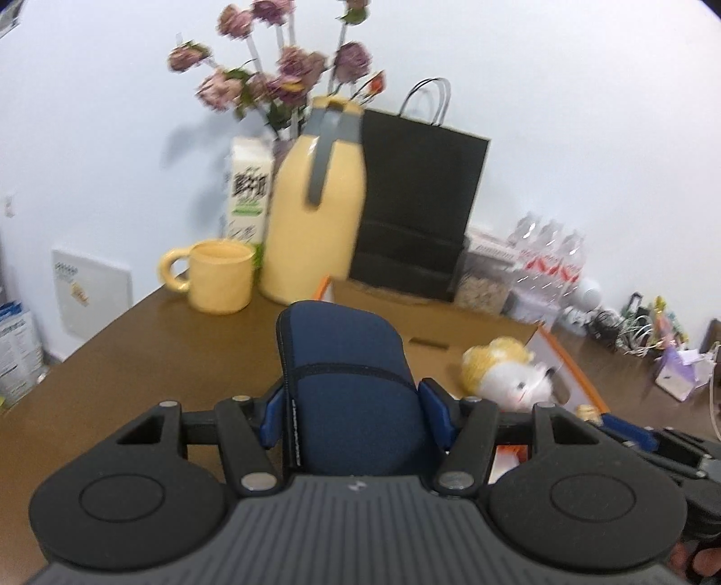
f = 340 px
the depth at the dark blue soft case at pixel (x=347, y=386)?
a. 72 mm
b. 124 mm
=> b
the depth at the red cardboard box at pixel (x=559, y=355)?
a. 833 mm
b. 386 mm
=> b
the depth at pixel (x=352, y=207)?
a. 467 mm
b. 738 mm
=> a
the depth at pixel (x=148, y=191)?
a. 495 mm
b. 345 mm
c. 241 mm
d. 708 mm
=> d
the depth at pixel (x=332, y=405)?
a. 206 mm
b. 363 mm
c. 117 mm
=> c
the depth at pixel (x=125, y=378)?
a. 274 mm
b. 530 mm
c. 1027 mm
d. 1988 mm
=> a
